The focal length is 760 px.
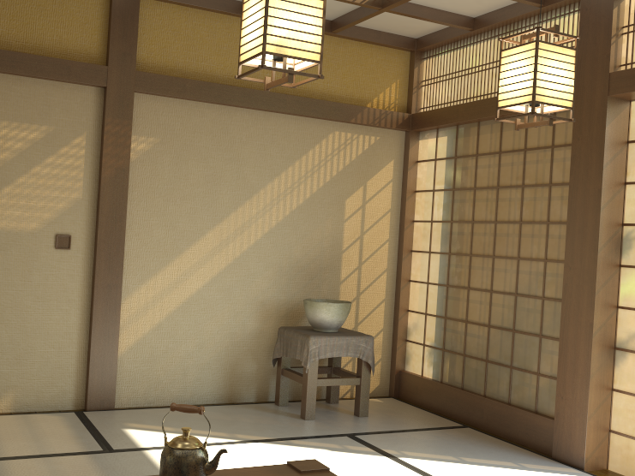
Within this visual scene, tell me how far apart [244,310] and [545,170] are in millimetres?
2399

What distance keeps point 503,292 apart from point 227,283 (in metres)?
2.01

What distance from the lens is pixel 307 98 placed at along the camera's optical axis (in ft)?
19.3

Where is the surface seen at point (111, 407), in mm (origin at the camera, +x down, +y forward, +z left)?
(1179, 5242, 1425)

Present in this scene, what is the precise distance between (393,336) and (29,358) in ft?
9.46

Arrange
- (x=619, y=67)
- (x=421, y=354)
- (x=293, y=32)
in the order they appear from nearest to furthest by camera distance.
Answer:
(x=293, y=32) < (x=619, y=67) < (x=421, y=354)

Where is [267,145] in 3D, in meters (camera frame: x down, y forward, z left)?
(-0.71, 5.82, 0.38)

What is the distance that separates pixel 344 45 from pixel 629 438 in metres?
3.56

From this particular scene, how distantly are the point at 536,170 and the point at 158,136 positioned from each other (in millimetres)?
2641

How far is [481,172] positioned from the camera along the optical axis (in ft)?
18.5

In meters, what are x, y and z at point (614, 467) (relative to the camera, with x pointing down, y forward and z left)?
(1.38, 4.57, -1.78)

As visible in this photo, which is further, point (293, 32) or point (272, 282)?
point (272, 282)

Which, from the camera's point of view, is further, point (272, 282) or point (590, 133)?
point (272, 282)

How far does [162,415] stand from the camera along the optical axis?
5.16 m

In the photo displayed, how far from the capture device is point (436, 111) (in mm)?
6033

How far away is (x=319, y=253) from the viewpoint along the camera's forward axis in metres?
6.05

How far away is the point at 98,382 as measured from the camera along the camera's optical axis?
5.20m

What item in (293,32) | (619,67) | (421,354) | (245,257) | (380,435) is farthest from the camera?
(421,354)

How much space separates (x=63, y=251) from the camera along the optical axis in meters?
5.14

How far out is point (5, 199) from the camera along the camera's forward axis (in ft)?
16.3

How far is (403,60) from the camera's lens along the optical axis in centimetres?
637

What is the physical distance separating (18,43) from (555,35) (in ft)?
11.5

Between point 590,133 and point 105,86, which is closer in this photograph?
point 590,133
